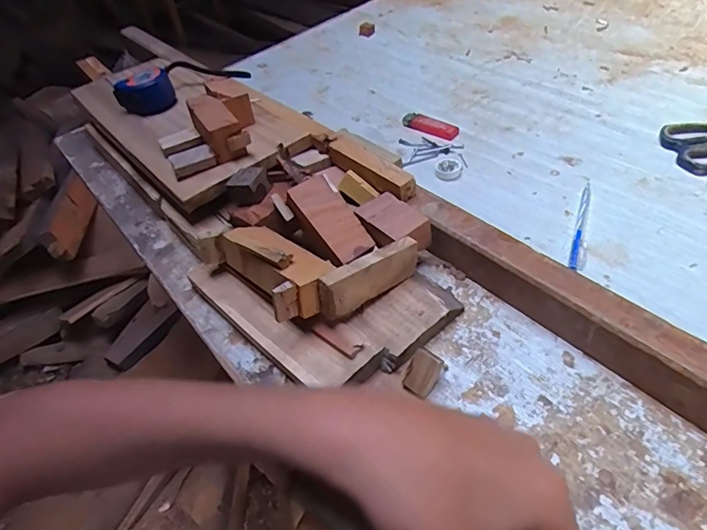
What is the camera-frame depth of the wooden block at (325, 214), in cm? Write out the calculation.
Edge pixels: (300, 183), (353, 260)
True size across the line of sight ~ 8.8 cm
Apparent size = sqrt((353 - 300)**2 + (260 - 183)**2) = 93 px
Focal length ~ 470 px
Distance = focal length * true size / apparent size = 470 * 8.8 / 93 = 44.5 cm
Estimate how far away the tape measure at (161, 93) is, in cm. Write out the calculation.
Edge pixels: (128, 112), (242, 70)
True size across the line of sight ~ 17.4 cm
Apparent size = sqrt((242 - 128)**2 + (112 - 70)**2) = 121 px
Distance = focal length * true size / apparent size = 470 * 17.4 / 121 = 67.6 cm
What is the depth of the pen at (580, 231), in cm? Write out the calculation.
Edge pixels: (588, 182), (573, 270)
True size across the line of sight ~ 9.3 cm
Apparent size = sqrt((588 - 573)**2 + (270 - 182)**2) = 89 px
Distance = focal length * true size / apparent size = 470 * 9.3 / 89 = 49.1 cm
